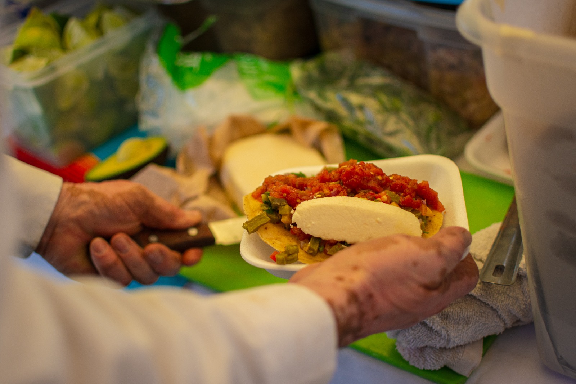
Is the white foam plate near column 403, row 166 less than 40 centimetres away from where the picture was taken?
Answer: No.
distance from camera to the white cheese slice near column 353, row 219, in cm?
Answer: Approximately 53.2 centimetres.
How far do you reckon the corn tortilla near column 288, row 239 is from the white foam plate near column 403, row 166, in cm?
Answer: Approximately 11.6 centimetres.
